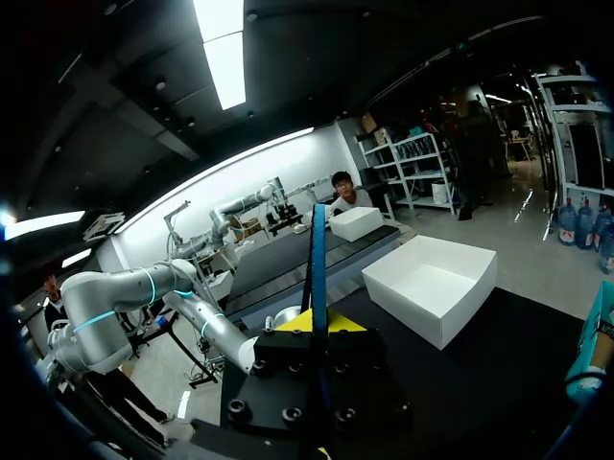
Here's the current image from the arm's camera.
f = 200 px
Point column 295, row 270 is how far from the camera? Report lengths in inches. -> 52.6 in
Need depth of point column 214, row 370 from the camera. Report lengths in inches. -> 59.0 in
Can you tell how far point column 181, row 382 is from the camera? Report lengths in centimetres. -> 141.8 cm
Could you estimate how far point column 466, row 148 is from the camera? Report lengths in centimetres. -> 290.5 cm
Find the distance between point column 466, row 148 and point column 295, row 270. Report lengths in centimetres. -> 391.7 cm
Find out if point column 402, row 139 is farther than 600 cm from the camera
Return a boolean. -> false
